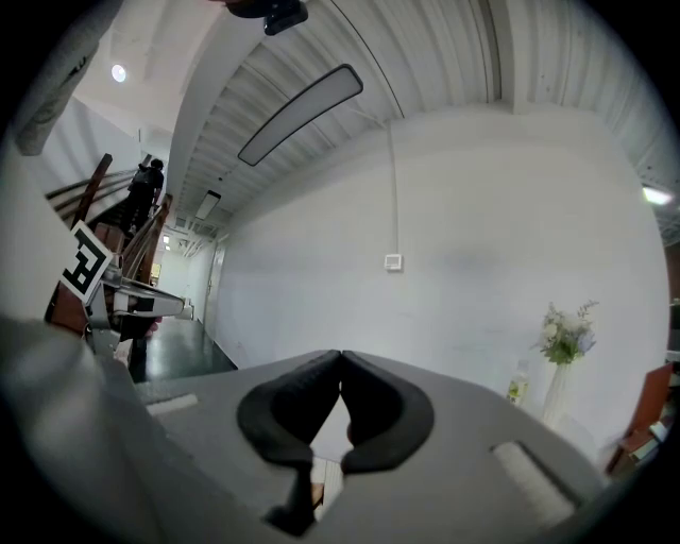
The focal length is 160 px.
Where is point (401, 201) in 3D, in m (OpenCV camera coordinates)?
(0.361, -0.434, 0.886)

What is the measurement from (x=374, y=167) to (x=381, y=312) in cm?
102.1

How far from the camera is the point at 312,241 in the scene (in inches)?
49.09

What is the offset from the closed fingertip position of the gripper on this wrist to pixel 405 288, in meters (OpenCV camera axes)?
(0.335, 0.023, 0.677)

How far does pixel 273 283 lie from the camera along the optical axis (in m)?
1.455

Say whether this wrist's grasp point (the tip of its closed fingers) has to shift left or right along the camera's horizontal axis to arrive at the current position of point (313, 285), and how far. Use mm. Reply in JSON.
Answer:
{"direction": "left", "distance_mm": 187}

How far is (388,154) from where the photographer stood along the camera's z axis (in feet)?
3.301

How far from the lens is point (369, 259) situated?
936mm

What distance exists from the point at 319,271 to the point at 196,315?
5.052 metres

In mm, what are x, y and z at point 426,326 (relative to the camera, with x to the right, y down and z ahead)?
(404, 251, 688)

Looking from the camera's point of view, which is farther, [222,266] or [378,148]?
[222,266]

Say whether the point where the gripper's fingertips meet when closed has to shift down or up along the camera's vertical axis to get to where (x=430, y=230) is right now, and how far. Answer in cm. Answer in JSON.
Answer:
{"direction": "up", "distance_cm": 28.0}

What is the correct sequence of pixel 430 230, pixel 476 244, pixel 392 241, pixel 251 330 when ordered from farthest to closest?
1. pixel 251 330
2. pixel 392 241
3. pixel 430 230
4. pixel 476 244

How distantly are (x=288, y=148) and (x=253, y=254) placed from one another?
4.275ft

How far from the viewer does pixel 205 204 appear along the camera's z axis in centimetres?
197.0

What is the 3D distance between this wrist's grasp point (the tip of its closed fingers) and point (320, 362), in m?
0.014

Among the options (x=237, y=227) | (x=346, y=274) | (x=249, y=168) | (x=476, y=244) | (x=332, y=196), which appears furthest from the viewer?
(x=237, y=227)

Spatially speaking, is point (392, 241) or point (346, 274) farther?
point (346, 274)

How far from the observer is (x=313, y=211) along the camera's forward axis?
1327 millimetres

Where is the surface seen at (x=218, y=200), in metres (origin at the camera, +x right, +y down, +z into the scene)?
(-1.773, -1.061, 1.883)

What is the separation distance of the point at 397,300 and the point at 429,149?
1.002m

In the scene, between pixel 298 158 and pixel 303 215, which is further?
pixel 298 158

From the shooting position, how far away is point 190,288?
4.790 meters

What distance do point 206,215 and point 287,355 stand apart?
289.0 centimetres

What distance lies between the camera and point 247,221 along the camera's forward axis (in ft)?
7.471

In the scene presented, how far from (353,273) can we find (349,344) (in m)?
0.426

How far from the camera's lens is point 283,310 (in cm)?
129.7
